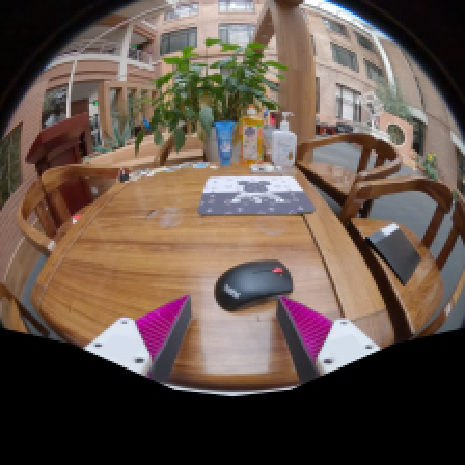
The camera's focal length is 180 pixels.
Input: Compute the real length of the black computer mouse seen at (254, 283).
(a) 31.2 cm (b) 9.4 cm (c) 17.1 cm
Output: (b) 9.4 cm
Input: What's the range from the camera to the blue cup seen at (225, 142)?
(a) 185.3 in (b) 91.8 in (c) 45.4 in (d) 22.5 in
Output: (d) 22.5 in
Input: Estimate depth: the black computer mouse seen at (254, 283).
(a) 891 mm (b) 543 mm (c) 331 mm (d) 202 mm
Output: (d) 202 mm
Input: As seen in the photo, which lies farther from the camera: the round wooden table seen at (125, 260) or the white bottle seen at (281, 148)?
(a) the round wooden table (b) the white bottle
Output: (b) the white bottle
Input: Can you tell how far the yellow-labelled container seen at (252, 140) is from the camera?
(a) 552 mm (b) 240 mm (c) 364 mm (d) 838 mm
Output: (a) 552 mm
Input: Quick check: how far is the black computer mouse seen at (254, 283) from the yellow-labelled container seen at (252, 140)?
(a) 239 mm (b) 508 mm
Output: (b) 508 mm
